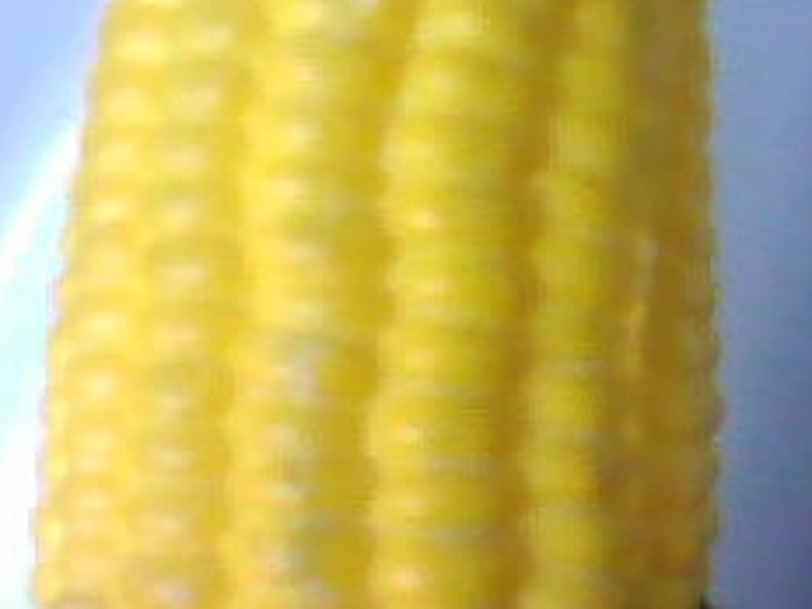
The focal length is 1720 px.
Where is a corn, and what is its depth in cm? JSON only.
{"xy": [376, 523], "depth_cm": 8.9}
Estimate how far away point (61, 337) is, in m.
0.098
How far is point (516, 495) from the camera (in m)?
0.090
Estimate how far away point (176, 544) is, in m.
0.090
